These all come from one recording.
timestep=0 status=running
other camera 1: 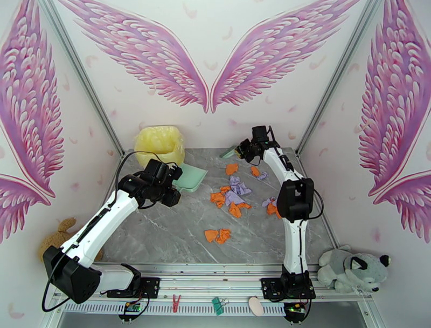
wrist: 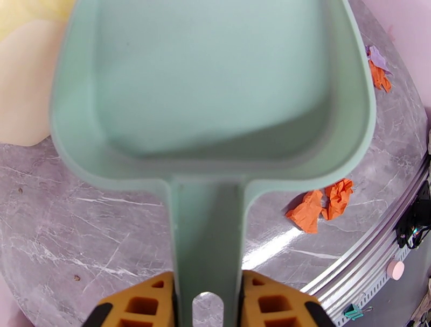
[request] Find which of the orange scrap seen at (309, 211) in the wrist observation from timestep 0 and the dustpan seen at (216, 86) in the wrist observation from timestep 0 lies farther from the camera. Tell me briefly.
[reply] My answer is the orange scrap.
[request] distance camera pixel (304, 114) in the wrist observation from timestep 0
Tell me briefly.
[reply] 95 mm or so.
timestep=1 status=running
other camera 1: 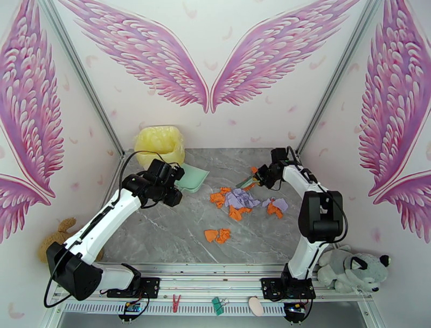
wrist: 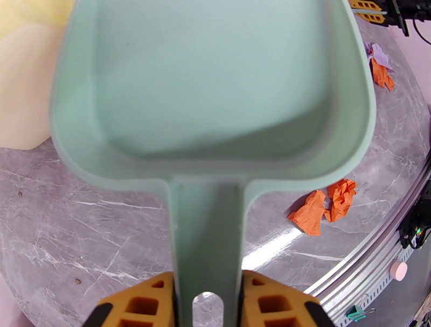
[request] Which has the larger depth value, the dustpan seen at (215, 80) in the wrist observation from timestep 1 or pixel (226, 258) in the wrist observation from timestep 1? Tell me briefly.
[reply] The dustpan seen at (215, 80) in the wrist observation from timestep 1 is the farther one.
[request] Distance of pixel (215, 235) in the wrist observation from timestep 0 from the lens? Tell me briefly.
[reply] The camera is 68 mm from pixel (215, 235) in the wrist observation from timestep 0.
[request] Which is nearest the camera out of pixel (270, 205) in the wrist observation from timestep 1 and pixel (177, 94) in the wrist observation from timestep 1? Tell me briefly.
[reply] Pixel (177, 94) in the wrist observation from timestep 1.
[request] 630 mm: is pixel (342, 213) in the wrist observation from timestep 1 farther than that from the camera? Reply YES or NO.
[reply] NO
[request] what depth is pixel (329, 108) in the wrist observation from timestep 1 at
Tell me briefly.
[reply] The camera is 93 mm from pixel (329, 108) in the wrist observation from timestep 1.
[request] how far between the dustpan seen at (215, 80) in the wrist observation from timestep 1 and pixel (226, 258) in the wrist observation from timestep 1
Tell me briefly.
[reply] It's about 72 mm.
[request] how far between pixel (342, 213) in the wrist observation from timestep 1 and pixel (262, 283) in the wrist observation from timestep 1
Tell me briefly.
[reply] They're about 293 mm apart.
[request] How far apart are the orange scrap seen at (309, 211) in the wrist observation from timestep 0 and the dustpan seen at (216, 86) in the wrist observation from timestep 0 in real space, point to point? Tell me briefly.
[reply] About 267 mm apart.
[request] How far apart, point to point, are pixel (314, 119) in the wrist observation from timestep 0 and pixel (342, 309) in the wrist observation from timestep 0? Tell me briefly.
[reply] 426 mm
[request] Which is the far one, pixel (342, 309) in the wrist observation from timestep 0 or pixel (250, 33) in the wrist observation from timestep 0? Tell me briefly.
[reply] It's pixel (342, 309) in the wrist observation from timestep 0.
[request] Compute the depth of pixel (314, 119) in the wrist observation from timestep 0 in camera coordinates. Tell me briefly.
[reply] About 95 mm from the camera.
